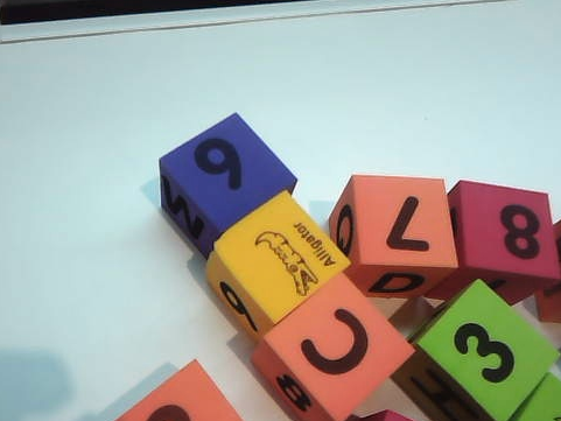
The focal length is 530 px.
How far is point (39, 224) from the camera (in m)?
0.29
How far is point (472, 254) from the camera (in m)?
0.27
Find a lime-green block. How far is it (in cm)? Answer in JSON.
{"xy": [481, 341], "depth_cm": 24.8}
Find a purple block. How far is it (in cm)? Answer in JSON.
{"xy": [224, 173], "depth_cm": 26.3}
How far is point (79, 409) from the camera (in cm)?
25.8
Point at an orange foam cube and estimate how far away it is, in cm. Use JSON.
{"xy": [186, 418], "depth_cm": 21.6}
